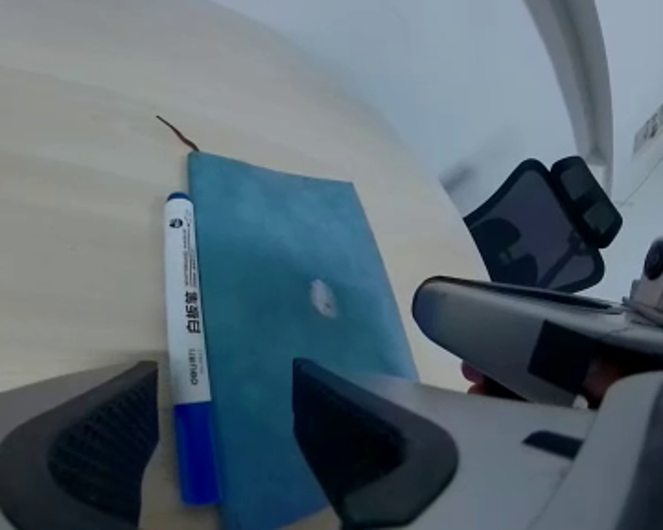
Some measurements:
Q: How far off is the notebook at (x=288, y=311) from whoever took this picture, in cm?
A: 16cm
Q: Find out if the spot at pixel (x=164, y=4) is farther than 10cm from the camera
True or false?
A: true
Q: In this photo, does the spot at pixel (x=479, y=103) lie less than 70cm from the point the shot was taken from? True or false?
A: false
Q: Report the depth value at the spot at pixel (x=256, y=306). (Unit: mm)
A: 143mm
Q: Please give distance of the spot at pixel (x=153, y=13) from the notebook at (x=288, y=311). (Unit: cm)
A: 45cm
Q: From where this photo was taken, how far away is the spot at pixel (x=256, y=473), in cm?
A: 11cm
